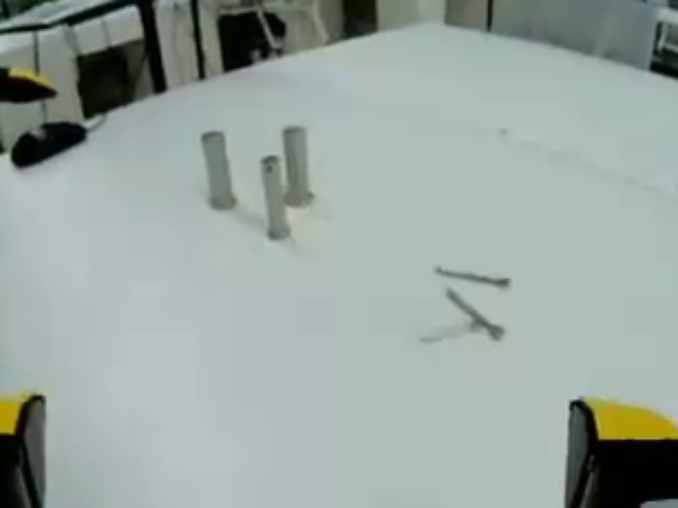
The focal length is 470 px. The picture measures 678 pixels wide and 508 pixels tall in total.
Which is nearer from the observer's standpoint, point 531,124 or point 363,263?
point 363,263

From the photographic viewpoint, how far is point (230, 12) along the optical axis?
7.396 feet

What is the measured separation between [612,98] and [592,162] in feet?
0.954

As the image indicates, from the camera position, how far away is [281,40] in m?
2.308

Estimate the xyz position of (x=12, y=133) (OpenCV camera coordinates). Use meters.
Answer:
(-1.430, -0.497, 1.642)

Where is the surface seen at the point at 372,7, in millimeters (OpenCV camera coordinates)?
(312, -2002, 3462)

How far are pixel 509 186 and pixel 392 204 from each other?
0.117 m

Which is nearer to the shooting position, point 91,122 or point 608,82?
point 91,122

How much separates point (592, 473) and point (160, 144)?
1.732ft

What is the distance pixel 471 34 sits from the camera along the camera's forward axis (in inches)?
39.87

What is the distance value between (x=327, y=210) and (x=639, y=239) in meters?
0.267

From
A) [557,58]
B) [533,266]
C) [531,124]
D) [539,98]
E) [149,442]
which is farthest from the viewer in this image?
[557,58]

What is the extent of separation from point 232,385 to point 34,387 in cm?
12.1

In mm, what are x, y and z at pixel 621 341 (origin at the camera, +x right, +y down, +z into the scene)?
(177, 59, 252)

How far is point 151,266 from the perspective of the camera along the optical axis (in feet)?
1.060

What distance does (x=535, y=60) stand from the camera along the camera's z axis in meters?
0.810

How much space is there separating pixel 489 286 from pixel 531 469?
0.136 m

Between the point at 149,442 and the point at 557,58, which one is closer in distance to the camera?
the point at 149,442

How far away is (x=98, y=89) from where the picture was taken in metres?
2.148

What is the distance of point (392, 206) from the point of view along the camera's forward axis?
0.385m

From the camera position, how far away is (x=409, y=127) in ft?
1.723

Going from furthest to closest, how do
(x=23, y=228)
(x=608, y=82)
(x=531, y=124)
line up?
(x=608, y=82), (x=531, y=124), (x=23, y=228)

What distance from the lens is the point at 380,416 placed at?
0.225 m
